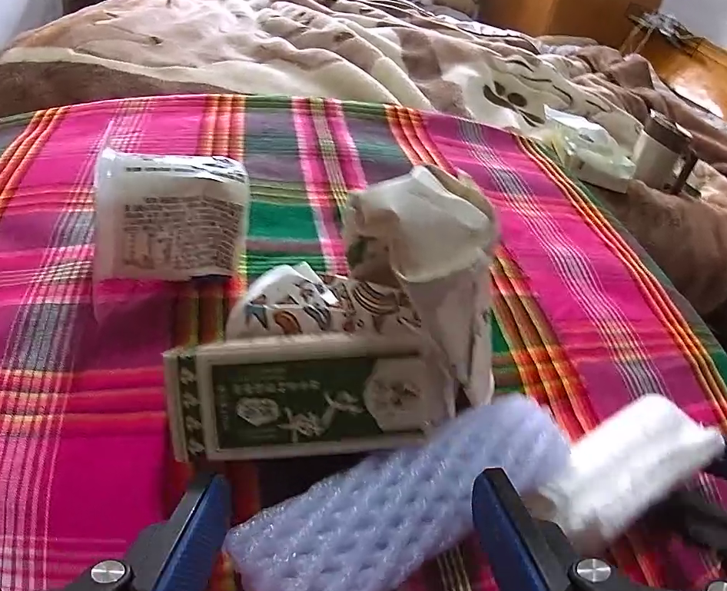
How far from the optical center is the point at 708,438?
0.460 feet

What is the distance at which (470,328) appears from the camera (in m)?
0.146

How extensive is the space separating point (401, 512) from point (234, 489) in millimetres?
52

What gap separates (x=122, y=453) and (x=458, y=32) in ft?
4.572

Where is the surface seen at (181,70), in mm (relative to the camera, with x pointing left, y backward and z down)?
(222, -514, -288)

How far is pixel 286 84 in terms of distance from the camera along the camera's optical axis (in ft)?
1.831

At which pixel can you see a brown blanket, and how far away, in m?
[328, 38], 0.714 m

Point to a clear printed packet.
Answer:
(167, 219)

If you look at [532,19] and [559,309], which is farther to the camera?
[532,19]

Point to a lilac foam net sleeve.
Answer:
[390, 515]

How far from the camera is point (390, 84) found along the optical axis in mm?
609

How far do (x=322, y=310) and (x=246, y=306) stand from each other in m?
0.025

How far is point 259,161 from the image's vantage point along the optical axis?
279mm

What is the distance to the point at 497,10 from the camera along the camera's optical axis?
6.872ft

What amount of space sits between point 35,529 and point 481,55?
0.887 m

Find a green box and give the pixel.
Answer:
[305, 403]

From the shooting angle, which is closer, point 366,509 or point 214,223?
point 366,509

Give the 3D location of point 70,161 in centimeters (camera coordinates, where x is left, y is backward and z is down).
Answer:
(17.9, -24.4, -8.8)

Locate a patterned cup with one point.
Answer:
[299,303]

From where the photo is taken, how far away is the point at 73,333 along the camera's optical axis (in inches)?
6.30

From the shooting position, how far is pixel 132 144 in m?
0.268

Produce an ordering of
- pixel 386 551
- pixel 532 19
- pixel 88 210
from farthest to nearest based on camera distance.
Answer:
pixel 532 19 → pixel 88 210 → pixel 386 551
